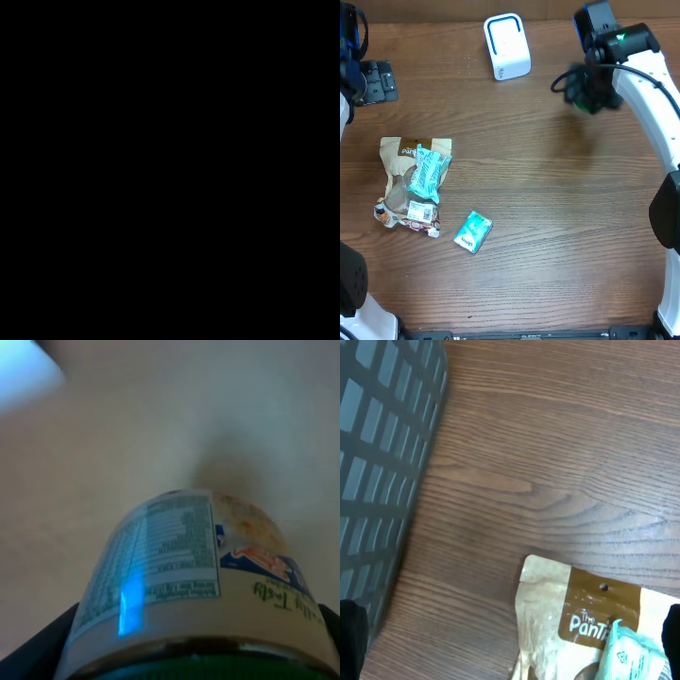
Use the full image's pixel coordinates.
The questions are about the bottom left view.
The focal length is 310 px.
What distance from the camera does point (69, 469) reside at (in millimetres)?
236

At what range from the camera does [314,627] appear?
0.063m

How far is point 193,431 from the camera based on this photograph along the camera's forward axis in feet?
0.696

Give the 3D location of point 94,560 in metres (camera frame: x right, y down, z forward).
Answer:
(-0.056, 0.039, 0.243)

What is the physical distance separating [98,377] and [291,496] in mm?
158

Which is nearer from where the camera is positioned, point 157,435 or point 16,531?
point 157,435

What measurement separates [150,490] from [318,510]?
120mm

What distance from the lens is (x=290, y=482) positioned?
0.665 ft

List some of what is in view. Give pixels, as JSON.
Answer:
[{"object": "jar", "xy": [194, 577]}]

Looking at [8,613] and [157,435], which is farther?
[8,613]

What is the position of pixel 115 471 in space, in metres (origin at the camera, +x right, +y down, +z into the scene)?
(-0.038, -0.028, 0.228)

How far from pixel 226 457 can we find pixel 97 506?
101mm

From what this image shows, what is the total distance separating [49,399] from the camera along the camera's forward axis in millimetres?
231

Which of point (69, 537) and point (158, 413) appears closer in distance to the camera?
point (158, 413)

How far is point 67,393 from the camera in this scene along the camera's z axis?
228 mm

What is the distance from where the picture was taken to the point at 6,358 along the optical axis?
0.660 ft

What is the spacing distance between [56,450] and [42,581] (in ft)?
0.337

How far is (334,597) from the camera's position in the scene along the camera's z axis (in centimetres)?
20.7
